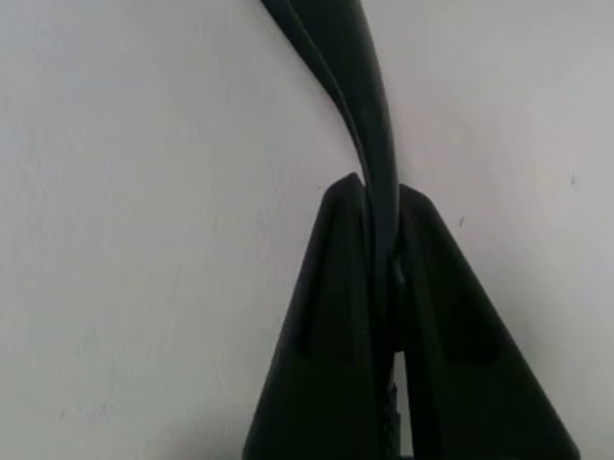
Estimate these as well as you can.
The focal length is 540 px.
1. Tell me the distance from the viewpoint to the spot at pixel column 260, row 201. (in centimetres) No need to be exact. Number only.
12
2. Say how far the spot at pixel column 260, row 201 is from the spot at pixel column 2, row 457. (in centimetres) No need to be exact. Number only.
7
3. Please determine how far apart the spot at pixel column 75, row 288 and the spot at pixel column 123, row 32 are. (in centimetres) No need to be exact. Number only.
6
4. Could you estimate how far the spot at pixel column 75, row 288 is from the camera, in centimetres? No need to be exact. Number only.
11
